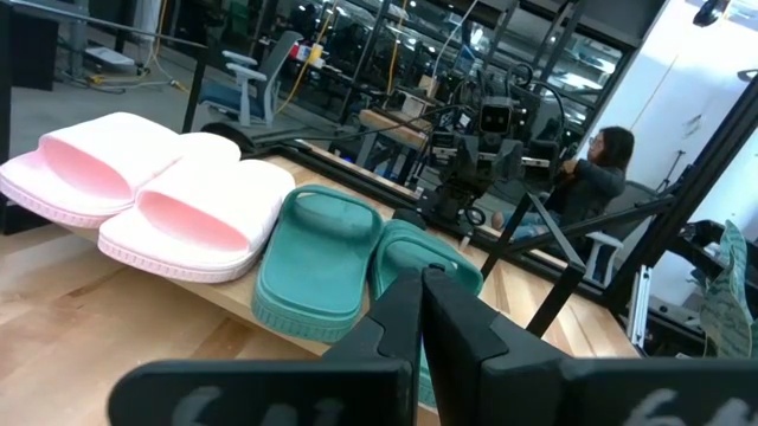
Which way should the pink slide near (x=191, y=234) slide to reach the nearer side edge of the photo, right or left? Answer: left
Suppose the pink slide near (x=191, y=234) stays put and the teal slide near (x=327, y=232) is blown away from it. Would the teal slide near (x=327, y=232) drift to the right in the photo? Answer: yes
